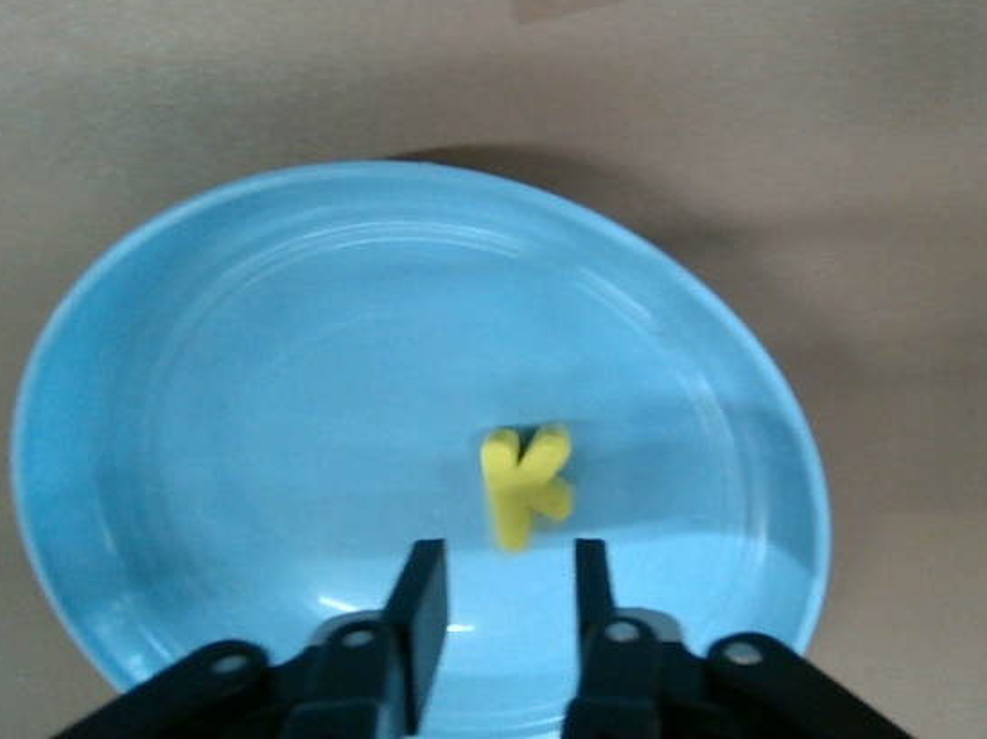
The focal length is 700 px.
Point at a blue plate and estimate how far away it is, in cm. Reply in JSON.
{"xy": [244, 418], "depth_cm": 17.7}
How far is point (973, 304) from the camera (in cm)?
16.1
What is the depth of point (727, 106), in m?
0.149
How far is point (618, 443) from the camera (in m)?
0.174
